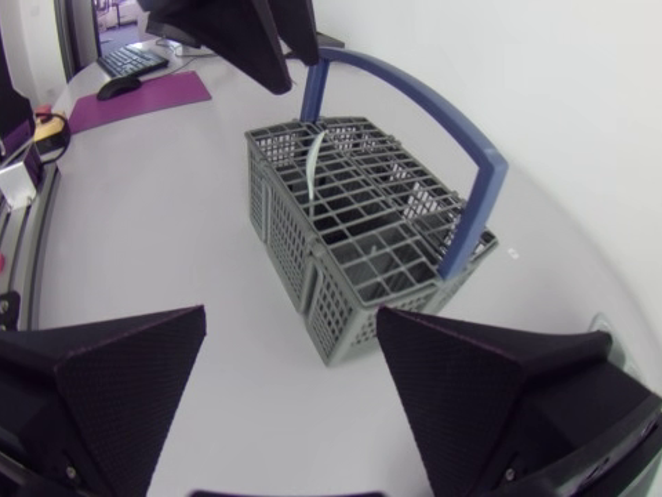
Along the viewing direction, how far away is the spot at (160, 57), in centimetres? 73.8 centimetres
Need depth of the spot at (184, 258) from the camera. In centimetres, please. 32.0 centimetres
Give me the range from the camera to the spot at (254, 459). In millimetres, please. 206 millimetres
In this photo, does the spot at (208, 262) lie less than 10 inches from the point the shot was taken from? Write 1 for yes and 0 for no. 0
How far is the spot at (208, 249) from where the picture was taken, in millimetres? 335 millimetres
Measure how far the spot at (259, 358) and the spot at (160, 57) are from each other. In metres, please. 0.956 metres
